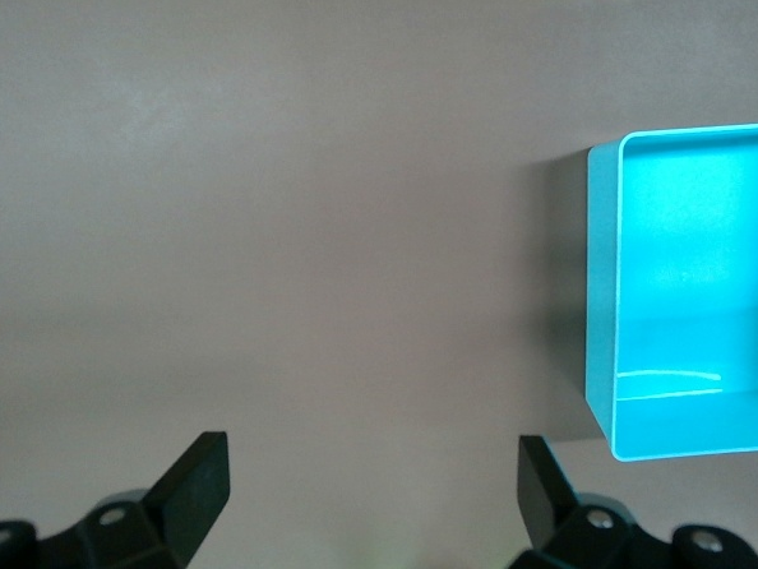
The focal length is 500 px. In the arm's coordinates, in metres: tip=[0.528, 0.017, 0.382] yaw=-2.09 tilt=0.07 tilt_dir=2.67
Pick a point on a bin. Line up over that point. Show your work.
Bin: pixel (605, 341)
Going straight down, the gripper lands at: (395, 252)
Gap right in the picture ≈ 0.210 m
Gap up in the picture ≈ -0.081 m
Picture right, in the arm's axes = (cos(yaw), sin(yaw)) = (cos(-2.09), sin(-2.09)) = (-0.496, -0.868)
Picture up, in the arm's axes = (-sin(yaw), cos(yaw)) = (0.868, -0.496)
Move = gap right * picture right + gap up * picture up = 0.210 * (-0.496, -0.868) + (-0.081) * (0.868, -0.496) = (-0.174, -0.142) m
Goal = tip + move = (0.528, 0.017) + (-0.174, -0.142) = (0.354, -0.125) m
Distance to move = sqrt((-0.174)^2 + (-0.142)^2) = 0.225 m
Already lined up (within 0.02 m)? 0.225 >= 0.02, so no
